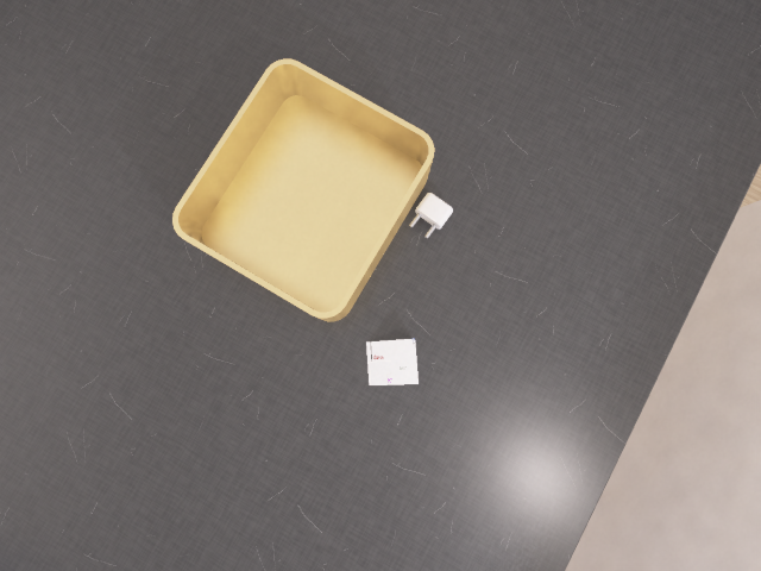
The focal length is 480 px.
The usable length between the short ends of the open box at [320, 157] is 18.7 cm.
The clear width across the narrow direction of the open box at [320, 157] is 16.8 cm.
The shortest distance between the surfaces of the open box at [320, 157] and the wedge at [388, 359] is 3.3 cm.
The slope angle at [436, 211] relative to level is 1 degree.
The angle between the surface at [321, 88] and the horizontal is 90 degrees.
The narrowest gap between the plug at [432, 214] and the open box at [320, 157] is 0.6 cm.
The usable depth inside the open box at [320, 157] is 5.7 cm.
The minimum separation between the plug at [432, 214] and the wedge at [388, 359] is 10.1 cm.
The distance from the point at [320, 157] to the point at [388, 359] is 21.9 cm.
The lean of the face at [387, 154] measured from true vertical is 90 degrees.
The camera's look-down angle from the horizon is 83 degrees.
